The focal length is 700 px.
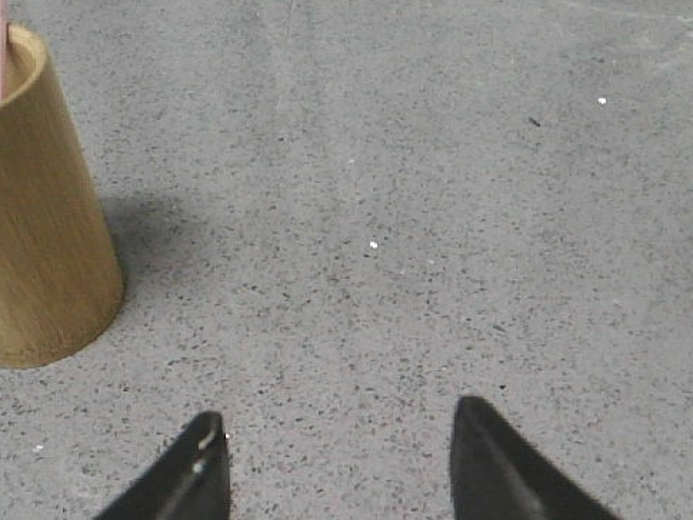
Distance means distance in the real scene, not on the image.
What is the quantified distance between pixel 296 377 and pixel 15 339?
0.122 metres

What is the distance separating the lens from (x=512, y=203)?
0.401m

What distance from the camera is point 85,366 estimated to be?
32.0cm

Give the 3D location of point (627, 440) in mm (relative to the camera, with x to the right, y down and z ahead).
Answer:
(117, 75, 297)

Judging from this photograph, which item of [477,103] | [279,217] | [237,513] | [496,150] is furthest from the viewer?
[477,103]

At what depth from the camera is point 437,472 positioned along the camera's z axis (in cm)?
28.6

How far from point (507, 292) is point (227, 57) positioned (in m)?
0.278

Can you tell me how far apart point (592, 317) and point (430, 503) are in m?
0.127

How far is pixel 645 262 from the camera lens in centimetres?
36.9

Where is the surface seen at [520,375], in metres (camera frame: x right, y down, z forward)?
(0.079, 0.052, 0.319)

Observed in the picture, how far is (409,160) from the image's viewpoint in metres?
0.427

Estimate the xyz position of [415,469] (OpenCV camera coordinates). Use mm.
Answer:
(28, 85, 287)

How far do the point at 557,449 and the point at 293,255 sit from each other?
0.161 meters

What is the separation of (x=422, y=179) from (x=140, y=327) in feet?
0.598

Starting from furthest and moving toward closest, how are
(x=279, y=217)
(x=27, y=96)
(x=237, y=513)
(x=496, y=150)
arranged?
(x=496, y=150)
(x=279, y=217)
(x=237, y=513)
(x=27, y=96)

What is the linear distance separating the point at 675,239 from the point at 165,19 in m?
0.396

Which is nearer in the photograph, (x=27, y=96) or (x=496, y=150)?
(x=27, y=96)

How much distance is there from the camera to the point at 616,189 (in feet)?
1.345

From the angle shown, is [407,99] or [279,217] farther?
[407,99]

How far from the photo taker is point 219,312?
0.343 meters

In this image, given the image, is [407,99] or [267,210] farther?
[407,99]

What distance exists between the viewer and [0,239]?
10.33 inches

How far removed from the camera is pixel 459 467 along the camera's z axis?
105 mm
